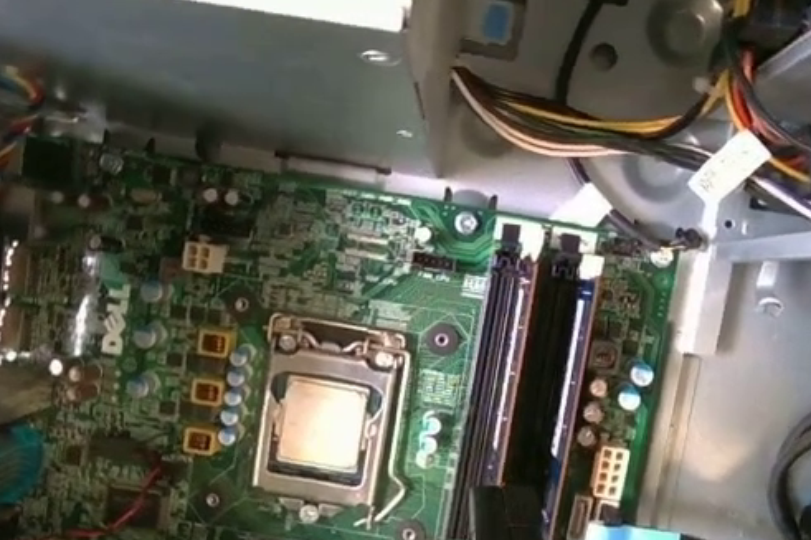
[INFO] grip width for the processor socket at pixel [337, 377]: 5cm
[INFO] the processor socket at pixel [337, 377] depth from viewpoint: 24cm
